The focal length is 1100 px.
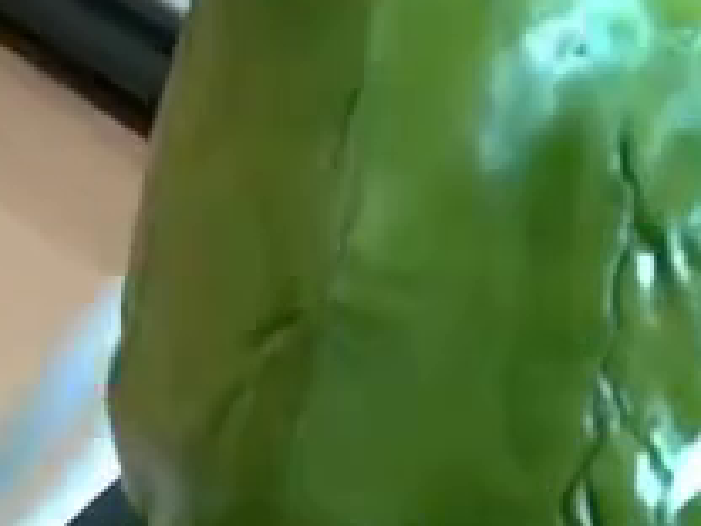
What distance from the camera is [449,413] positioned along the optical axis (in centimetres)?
6.8

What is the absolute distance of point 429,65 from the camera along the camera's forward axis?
0.218 feet

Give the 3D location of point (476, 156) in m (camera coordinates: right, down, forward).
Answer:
(0.008, -0.006, 0.067)

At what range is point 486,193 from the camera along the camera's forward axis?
67mm

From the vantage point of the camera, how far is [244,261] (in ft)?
0.23

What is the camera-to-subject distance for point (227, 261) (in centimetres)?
7.1

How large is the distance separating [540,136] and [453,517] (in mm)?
24

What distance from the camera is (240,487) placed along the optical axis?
7.0 cm

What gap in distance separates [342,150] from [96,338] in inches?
6.05

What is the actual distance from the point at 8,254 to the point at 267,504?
0.16m

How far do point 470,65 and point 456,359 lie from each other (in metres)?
0.02

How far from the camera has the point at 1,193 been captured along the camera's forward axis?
22.3 cm

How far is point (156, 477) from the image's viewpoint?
0.07 m

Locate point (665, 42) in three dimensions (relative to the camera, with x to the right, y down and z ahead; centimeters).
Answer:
(2.0, -1.4, 7.0)

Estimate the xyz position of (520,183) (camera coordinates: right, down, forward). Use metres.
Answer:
(0.010, -0.005, 0.068)

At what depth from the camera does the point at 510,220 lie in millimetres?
68
